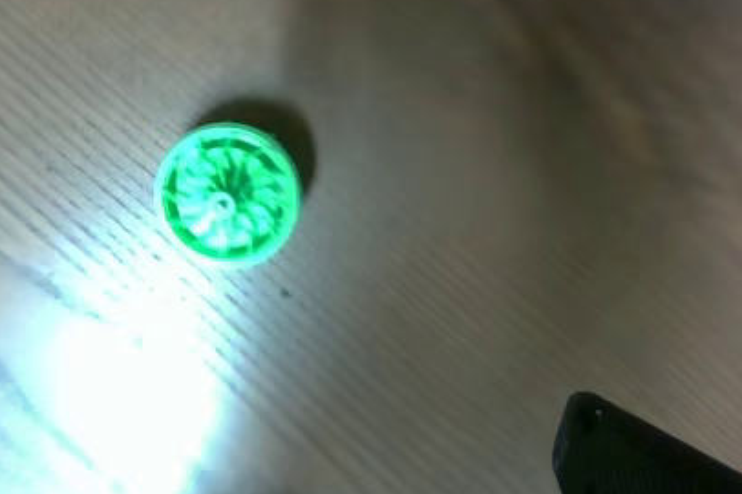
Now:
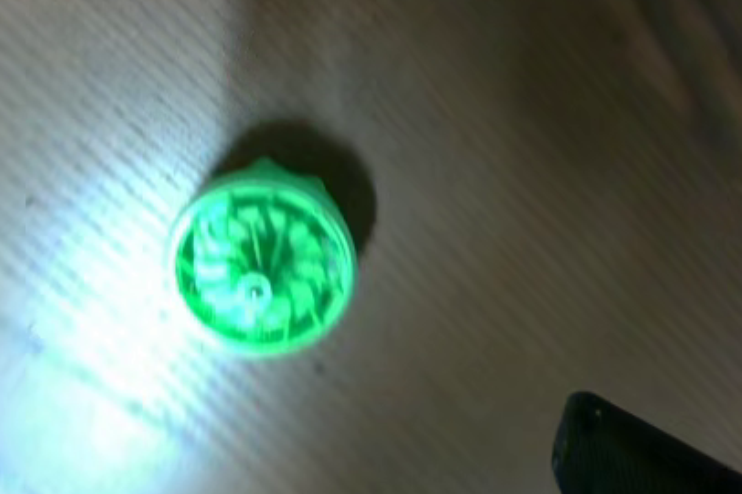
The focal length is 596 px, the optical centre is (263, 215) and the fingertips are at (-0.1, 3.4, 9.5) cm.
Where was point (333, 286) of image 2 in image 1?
[283, 204]
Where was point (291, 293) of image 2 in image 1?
[251, 213]
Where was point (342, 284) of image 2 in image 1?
[290, 203]
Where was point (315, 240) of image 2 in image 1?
[267, 170]
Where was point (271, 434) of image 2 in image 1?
[249, 354]
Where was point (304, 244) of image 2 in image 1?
[258, 172]
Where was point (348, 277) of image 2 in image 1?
[294, 198]
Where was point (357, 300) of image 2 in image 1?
[306, 224]
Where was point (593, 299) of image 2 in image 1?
[500, 219]
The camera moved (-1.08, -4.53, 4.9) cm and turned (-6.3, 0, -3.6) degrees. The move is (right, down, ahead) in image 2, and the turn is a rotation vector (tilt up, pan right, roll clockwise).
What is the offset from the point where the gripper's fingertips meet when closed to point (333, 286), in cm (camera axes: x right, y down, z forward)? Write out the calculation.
In image 1: (283, 204)
Lens distortion: small
With the camera's turn undone = (283, 204) rotated by (6.3, 0, 3.6) degrees = (286, 139)
Shift in y = 139 - 286 = -147 px
Pixels from centre = 139 - 215 = -76 px
Depth = (focal length · move down - pixels from centre · move ahead) / shift = (596 · (-4.53) - (-76) · 4.9) / (-147) = (-2699.88 - (-372.4)) / (-147) = -2327.48 / (-147) = 15.8 cm
Right of the camera = (x - centre x) · depth / focal length = (333 - 263) · 15.8 / 596 = 1.9 cm
Down from the camera = (y - centre y) · depth / focal length = (286 - 215) · 15.8 / 596 = 1.9 cm
Offset = (right, down, depth) - fingertips = (1.9, 1.9, 15.8) - (-0.1, 3.4, 9.5) = (2.0, -1.5, 6.3) cm
Between the fingers? no
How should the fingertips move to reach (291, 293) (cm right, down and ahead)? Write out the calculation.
In image 1: (251, 213)
Lens distortion: small
With the camera's turn undone = (251, 213) rotated by (6.3, 0, 3.6) degrees = (253, 146)
Shift in y = 146 - 293 = -147 px
Pixels from centre = 146 - 215 = -69 px
Depth = (focal length · move down - pixels from centre · move ahead) / shift = (596 · (-4.53) - (-69) · 4.9) / (-147) = (-2699.88 - (-338.1)) / (-147) = -2361.78 / (-147) = 16.1 cm
Right of the camera = (x - centre x) · depth / focal length = (291 - 263) · 16.1 / 596 = 0.8 cm
Down from the camera = (y - centre y) · depth / focal length = (293 - 215) · 16.1 / 596 = 2.1 cm
Offset = (right, down, depth) - fingertips = (0.8, 2.1, 16.1) - (-0.1, 3.4, 9.5) = (0.9, -1.3, 6.6) cm
Between the fingers? no
